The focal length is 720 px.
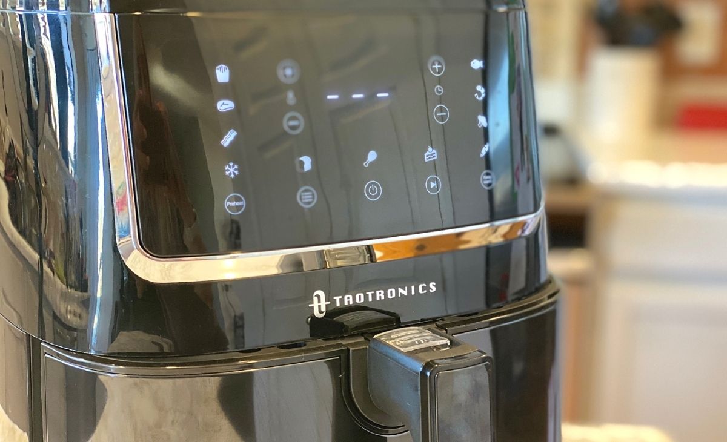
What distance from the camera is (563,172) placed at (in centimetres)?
147

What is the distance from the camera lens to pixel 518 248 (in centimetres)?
36

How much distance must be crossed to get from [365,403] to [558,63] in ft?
4.97

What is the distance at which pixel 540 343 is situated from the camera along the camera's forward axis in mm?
367

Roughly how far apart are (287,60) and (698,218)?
3.51 ft

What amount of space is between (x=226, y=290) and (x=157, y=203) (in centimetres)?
5

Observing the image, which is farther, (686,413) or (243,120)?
(686,413)

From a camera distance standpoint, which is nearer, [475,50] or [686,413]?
[475,50]

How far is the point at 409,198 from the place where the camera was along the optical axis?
33cm

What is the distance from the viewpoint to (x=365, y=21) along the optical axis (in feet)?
1.05

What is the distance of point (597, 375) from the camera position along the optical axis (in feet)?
4.35

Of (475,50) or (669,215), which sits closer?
(475,50)

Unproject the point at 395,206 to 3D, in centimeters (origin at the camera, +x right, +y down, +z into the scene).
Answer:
(1, -1, 33)

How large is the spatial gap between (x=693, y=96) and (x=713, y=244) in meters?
0.58

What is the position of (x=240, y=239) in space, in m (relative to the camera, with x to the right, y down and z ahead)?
(-0.05, 0.01, 0.30)

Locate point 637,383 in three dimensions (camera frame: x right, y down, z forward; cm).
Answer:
(50, 29, 130)

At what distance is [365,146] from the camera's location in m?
0.32

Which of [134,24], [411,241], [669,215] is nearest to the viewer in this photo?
[134,24]

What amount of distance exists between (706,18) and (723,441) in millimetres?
923

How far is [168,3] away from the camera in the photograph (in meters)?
0.29

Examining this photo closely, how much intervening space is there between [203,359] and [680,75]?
164 cm

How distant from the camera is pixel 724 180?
115cm

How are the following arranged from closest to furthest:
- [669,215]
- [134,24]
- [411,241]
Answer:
[134,24] < [411,241] < [669,215]
